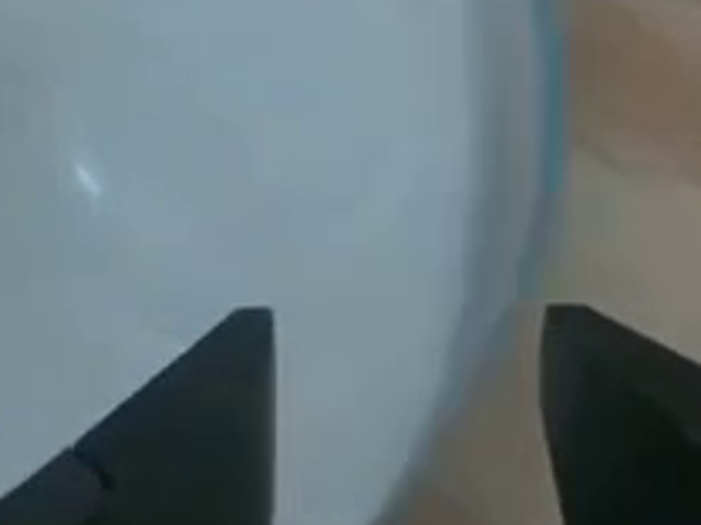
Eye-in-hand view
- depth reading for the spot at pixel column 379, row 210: 0.207 m
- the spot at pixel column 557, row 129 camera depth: 0.230 m
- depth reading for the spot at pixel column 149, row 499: 0.068 m
